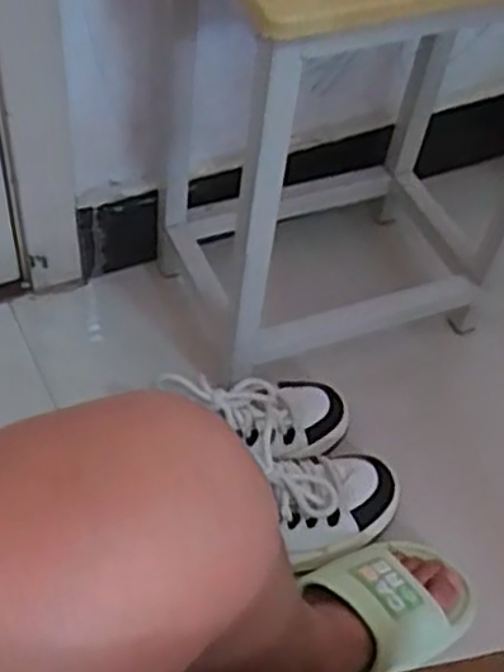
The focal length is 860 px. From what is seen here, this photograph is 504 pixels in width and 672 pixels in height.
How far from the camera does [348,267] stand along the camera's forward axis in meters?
1.11

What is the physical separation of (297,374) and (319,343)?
5.3 centimetres

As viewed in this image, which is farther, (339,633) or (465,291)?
(465,291)

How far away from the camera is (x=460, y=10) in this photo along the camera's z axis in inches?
25.02

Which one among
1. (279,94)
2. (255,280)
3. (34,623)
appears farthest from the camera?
(255,280)

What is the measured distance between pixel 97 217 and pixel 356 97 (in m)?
0.33

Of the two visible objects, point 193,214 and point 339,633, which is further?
point 193,214

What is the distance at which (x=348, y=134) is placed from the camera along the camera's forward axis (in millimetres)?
1063

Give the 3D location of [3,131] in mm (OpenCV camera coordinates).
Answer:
(-234, -191, 812)

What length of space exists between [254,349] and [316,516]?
0.19m

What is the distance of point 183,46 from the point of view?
817 mm

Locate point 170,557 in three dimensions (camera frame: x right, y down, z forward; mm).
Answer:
(-29, 78, 298)

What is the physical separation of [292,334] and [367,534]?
0.21 metres

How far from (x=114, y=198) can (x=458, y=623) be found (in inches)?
21.50

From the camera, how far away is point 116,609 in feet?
0.94

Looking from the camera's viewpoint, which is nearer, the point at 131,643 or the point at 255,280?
the point at 131,643

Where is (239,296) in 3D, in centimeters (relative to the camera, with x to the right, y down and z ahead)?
(-1.2, -3.5, 78.2)

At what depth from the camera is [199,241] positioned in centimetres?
98.2

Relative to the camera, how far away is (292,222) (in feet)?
3.36

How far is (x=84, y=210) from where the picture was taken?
3.024ft

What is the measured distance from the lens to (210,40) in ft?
2.69

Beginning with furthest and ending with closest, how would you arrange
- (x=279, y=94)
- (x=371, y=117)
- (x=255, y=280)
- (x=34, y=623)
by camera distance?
(x=371, y=117)
(x=255, y=280)
(x=279, y=94)
(x=34, y=623)

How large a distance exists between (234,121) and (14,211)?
24.4 cm
